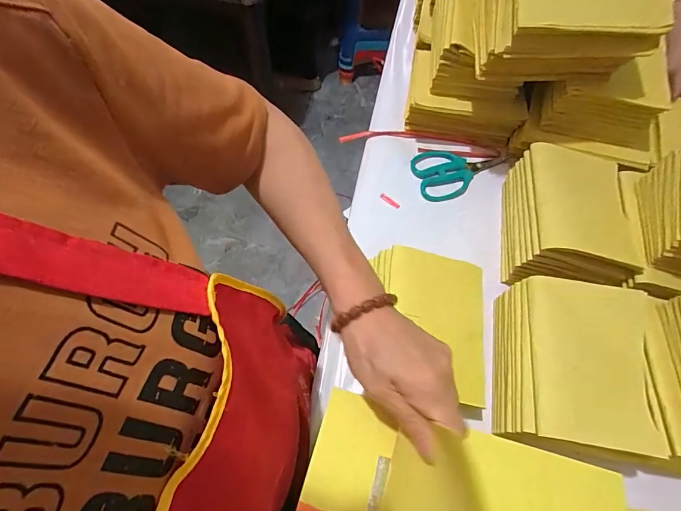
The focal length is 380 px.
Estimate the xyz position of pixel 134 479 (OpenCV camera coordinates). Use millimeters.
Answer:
(-88, 96, 161)

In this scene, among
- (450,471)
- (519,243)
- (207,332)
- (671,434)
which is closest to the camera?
(207,332)

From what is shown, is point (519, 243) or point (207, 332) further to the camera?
point (519, 243)

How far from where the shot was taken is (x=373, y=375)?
0.253m

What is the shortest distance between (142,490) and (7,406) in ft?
0.219

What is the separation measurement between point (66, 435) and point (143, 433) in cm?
3.0

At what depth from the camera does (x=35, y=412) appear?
135mm

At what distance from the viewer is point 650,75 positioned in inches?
16.87

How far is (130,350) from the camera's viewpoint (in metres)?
0.161

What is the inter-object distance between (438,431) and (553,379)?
9.11 inches

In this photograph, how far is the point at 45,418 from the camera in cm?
13.8

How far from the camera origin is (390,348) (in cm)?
25.9

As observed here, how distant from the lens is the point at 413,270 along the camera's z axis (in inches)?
17.30

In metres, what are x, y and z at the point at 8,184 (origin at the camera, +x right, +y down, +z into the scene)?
(-0.125, -0.027, 0.142)

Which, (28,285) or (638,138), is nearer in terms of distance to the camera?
(28,285)

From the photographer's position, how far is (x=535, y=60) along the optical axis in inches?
16.63

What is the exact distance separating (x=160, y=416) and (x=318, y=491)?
16.3cm

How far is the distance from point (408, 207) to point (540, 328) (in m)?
0.348

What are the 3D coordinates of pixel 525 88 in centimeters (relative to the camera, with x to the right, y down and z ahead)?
(25.1, -22.7, 51.1)

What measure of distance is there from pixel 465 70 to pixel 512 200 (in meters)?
0.185

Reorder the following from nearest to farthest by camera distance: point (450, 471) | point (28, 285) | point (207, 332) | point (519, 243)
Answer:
point (28, 285) → point (207, 332) → point (450, 471) → point (519, 243)

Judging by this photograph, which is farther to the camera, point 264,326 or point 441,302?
point 441,302

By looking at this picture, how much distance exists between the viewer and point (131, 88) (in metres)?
0.199
